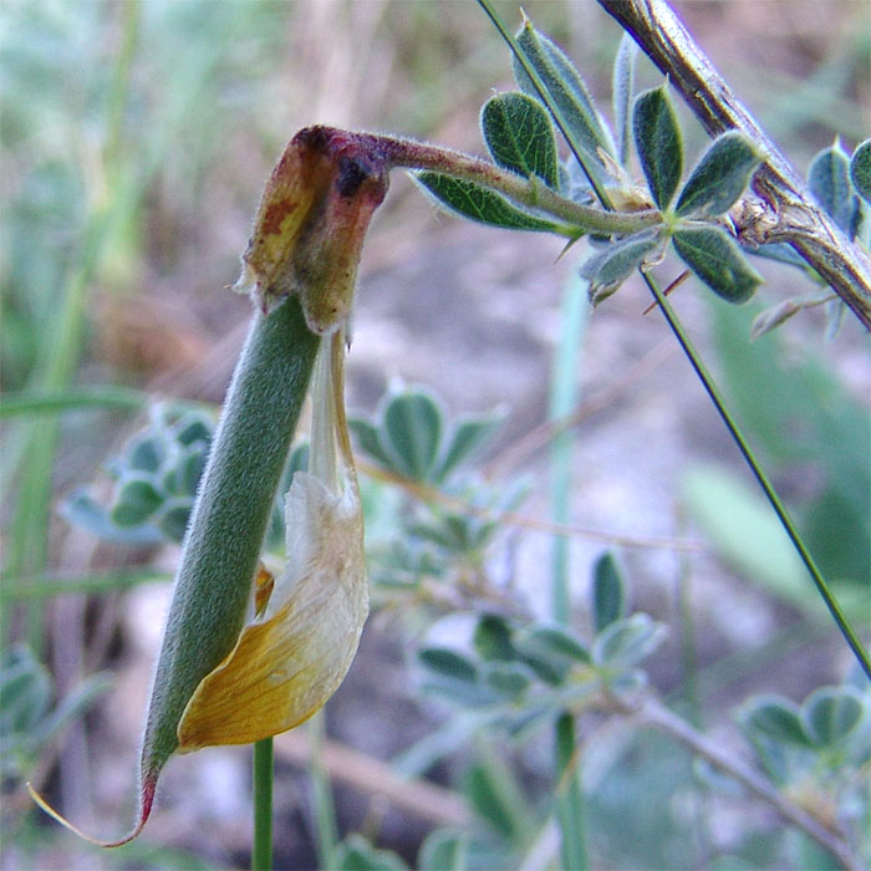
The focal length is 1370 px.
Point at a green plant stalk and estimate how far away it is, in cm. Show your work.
Location: (762, 477)
Edge pixels: (642, 271), (870, 675)
Size in pixels = sqrt((870 - 642)^2 + (675 - 271)^2) = 464 px
Actual size ≈ 2.7 cm
Depth = focal length * actual size / size in pixels = 1370 * 2.7 / 464 = 8.0 cm
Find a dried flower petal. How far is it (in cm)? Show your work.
Location: (298, 596)
Edge pixels: (249, 742), (342, 335)
Size in pixels = sqrt((342 - 249)^2 + (742 - 335)^2) = 417 px
Actual size ≈ 2.0 cm
Depth = focal length * actual size / size in pixels = 1370 * 2.0 / 417 = 6.6 cm
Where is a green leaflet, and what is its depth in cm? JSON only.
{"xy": [484, 204], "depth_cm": 6.9}
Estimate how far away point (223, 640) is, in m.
0.067
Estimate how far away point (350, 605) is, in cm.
6.7
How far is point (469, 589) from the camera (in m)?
0.116
